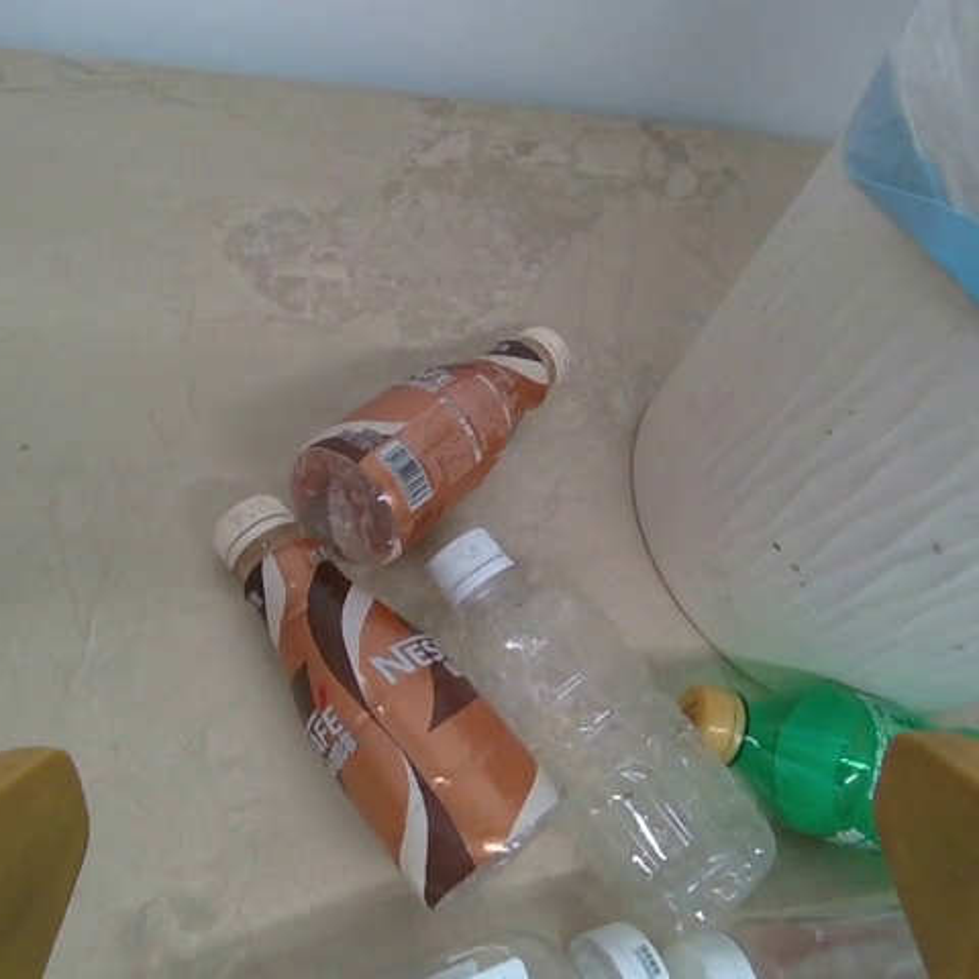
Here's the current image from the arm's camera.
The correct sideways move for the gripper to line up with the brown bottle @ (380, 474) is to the left.
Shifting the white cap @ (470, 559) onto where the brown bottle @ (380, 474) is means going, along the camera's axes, 34 millimeters to the left, 34 millimeters up and 17 millimeters back.
